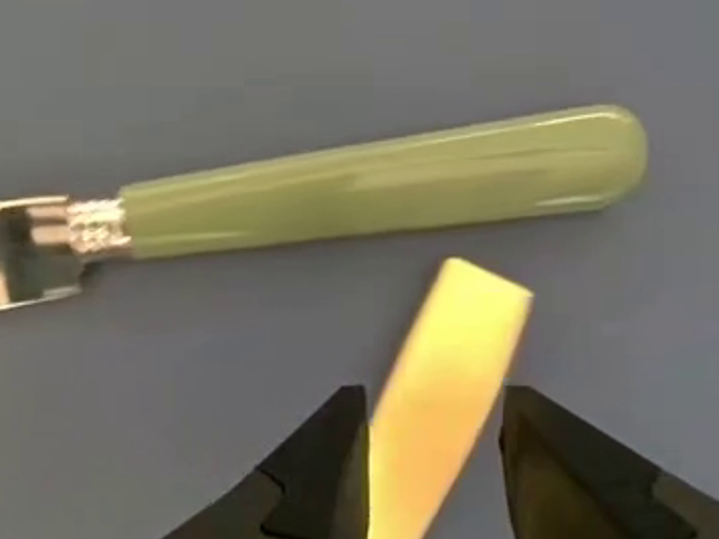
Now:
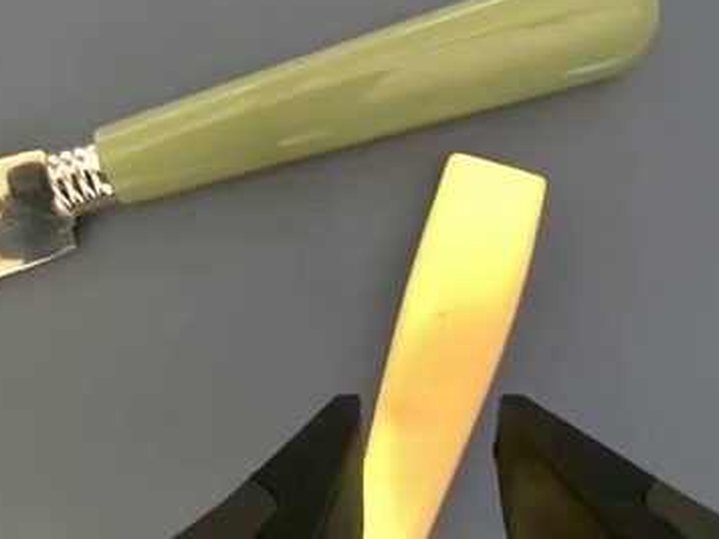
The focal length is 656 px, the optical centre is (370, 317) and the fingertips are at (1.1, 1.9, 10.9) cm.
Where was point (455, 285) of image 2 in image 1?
[441, 364]
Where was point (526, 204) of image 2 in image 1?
[511, 309]
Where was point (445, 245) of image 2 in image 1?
[435, 330]
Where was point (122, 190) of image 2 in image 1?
[138, 244]
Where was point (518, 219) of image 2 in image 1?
[503, 319]
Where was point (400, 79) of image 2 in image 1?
[411, 183]
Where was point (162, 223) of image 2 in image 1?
[167, 281]
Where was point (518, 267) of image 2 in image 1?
[500, 359]
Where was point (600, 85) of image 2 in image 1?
[588, 216]
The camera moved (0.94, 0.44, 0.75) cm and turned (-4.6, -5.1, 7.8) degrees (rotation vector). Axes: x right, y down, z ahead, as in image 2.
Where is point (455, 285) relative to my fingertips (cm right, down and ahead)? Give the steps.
In image 1: (441, 364)
Lens distortion: small
Corrected for the turn = (441, 364) rotated by (4.6, 5.1, -7.8) degrees = (503, 297)
Parallax in x = 503 - 455 = 48 px
Pixels from centre = 503 - 370 = 133 px
Depth = (focal length * move right - pixels from centre * move ahead) / parallax = (656 * 0.94 - 133 * 0.75) / 48 = (616.64 - 99.75) / 48 = 516.89 / 48 = 10.8 cm
Right of the camera = (x - centre x) * depth / focal length = (455 - 370) * 10.8 / 656 = 1.4 cm
Down from the camera = (y - centre y) * depth / focal length = (285 - 317) * 10.8 / 656 = -0.5 cm
From the fingertips = (right, down, depth) - fingertips = (1.4, -0.5, 10.8) - (1.1, 1.9, 10.9) = (0.3, -2.4, -0.1) cm
Between the fingers? no
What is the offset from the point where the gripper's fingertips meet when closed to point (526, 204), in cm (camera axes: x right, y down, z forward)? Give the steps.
In image 1: (511, 309)
Lens distortion: small
Corrected for the turn = (511, 309) rotated by (4.6, 5.1, -7.8) degrees = (568, 232)
Parallax in x = 568 - 526 = 42 px
Pixels from centre = 568 - 370 = 198 px
Depth = (focal length * move right - pixels from centre * move ahead) / parallax = (656 * 0.94 - 198 * 0.75) / 42 = (616.64 - 148.5) / 42 = 468.14 / 42 = 11.1 cm
Right of the camera = (x - centre x) * depth / focal length = (526 - 370) * 11.1 / 656 = 2.6 cm
Down from the camera = (y - centre y) * depth / focal length = (204 - 317) * 11.1 / 656 = -1.9 cm
From the fingertips = (right, down, depth) - fingertips = (2.6, -1.9, 11.1) - (1.1, 1.9, 10.9) = (1.5, -3.8, 0.2) cm
Between the fingers? no
